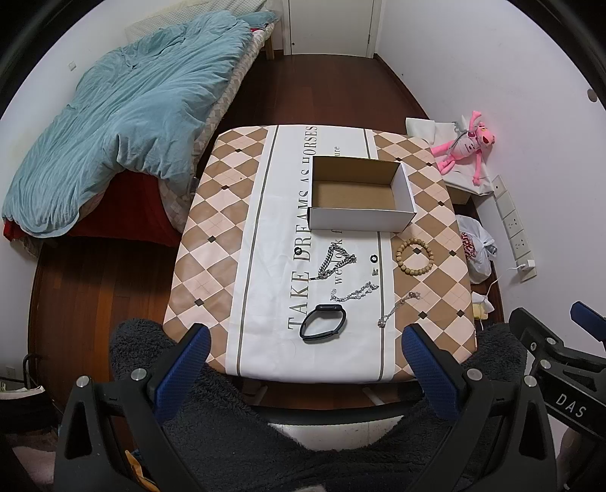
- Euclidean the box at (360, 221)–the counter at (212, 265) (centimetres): 27
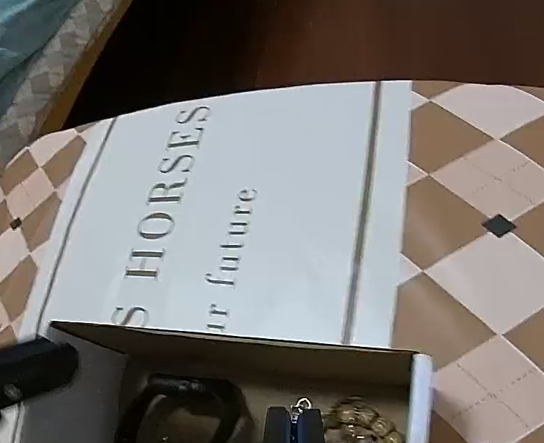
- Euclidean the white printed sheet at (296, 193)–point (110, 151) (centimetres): 18
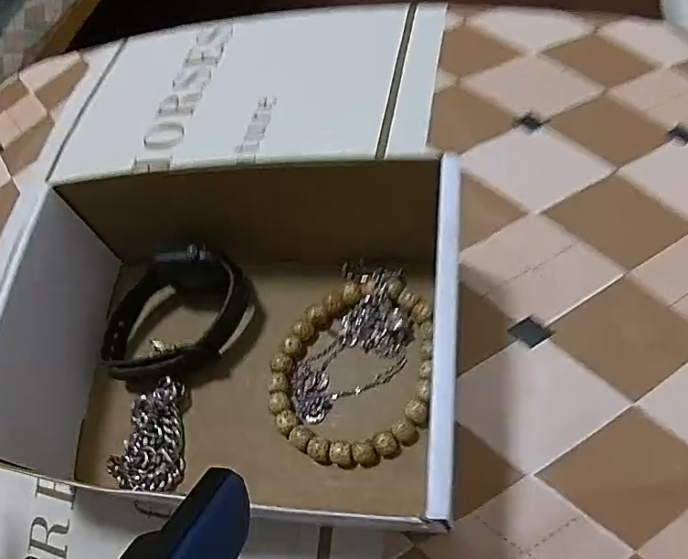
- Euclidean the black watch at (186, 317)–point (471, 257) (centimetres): 14
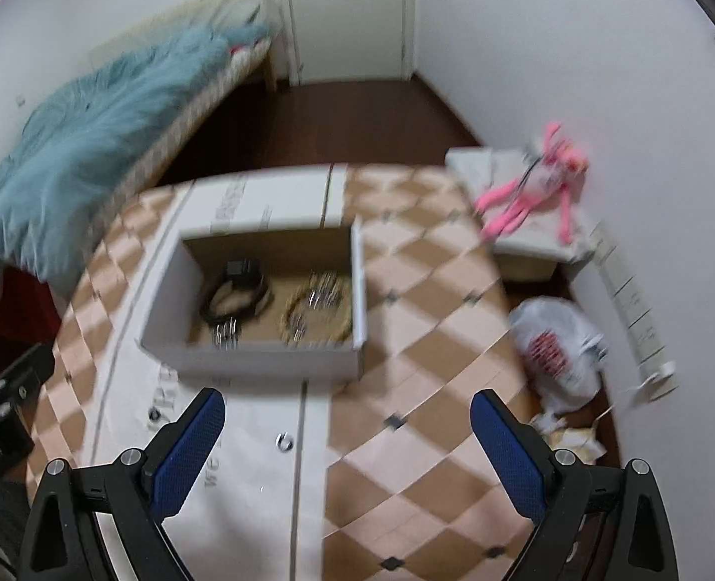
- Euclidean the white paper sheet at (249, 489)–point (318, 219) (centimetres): 30
